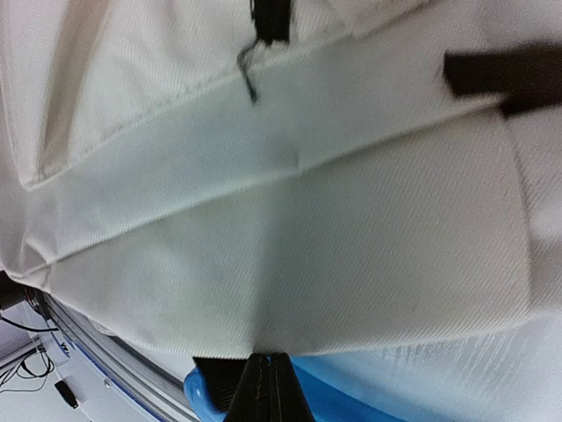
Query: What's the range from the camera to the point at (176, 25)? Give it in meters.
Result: Roughly 0.096 m from the viewpoint.
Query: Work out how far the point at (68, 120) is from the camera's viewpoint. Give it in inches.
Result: It's roughly 6.1 in from the lens.
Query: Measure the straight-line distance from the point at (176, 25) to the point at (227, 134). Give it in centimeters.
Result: Approximately 4.9 cm.
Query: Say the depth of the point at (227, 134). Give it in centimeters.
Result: It's roughly 10.0 cm from the lens.
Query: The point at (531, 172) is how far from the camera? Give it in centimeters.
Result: The depth is 6.1 cm.
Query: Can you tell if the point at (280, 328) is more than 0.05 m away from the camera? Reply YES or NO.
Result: YES.
